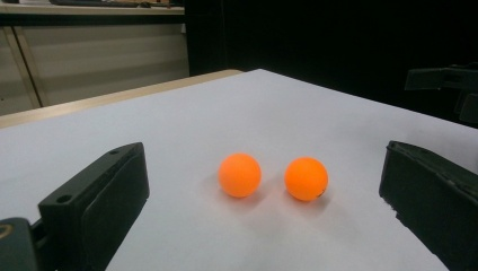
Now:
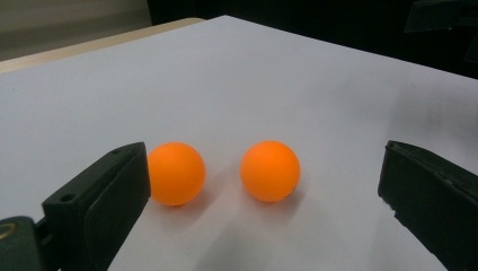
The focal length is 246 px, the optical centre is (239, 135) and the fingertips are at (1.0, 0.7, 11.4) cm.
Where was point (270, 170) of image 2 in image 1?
[307, 175]
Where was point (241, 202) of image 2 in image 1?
[284, 200]
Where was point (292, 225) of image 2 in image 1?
[322, 218]
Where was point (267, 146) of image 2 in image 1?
[305, 160]
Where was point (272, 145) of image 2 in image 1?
[308, 159]
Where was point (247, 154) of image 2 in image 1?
[290, 165]
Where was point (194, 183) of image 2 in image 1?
[253, 182]
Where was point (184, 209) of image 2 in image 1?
[244, 201]
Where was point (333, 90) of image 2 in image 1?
[353, 130]
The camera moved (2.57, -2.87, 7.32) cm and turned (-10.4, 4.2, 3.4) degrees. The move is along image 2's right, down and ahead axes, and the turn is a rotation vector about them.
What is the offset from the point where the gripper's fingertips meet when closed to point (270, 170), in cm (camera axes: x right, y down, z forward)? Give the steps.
Same point in image 1: (307, 175)
Lens distortion: small
Corrected for the turn = (307, 175) rotated by (10.4, -4.2, -3.4) degrees = (288, 126)
Parallax in y = 126 - 170 = -44 px
Pixels from centre = 126 - 135 = -9 px
Depth = (focal length * move down - pixels from centre * move ahead) / parallax = (246 * (-2.87) - (-9) * 7.32) / (-44) = (-706.02 - (-65.88)) / (-44) = -640.14 / (-44) = 14.5 cm
Right of the camera = (x - centre x) * depth / focal length = (270 - 239) * 14.5 / 246 = 1.8 cm
Down from the camera = (y - centre y) * depth / focal length = (170 - 135) * 14.5 / 246 = 2.1 cm
Offset = (right, down, depth) - fingertips = (1.8, 2.1, 14.5) - (1.0, 0.7, 11.4) = (0.8, 1.4, 3.1) cm
Between the fingers? no
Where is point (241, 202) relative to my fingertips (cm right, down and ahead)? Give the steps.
Same point in image 1: (284, 200)
Lens distortion: small
Corrected for the turn = (284, 200) rotated by (10.4, -4.2, -3.4) degrees = (267, 151)
Parallax in y = 151 - 202 = -51 px
Pixels from centre = 151 - 135 = 16 px
Depth = (focal length * move down - pixels from centre * move ahead) / parallax = (246 * (-2.87) - 16 * 7.32) / (-51) = (-706.02 - 117.12) / (-51) = -823.14 / (-51) = 16.1 cm
Right of the camera = (x - centre x) * depth / focal length = (241 - 239) * 16.1 / 246 = 0.1 cm
Down from the camera = (y - centre y) * depth / focal length = (202 - 135) * 16.1 / 246 = 4.4 cm
Offset = (right, down, depth) - fingertips = (0.1, 4.4, 16.1) - (1.0, 0.7, 11.4) = (-0.9, 3.7, 4.7) cm
Between the fingers? no
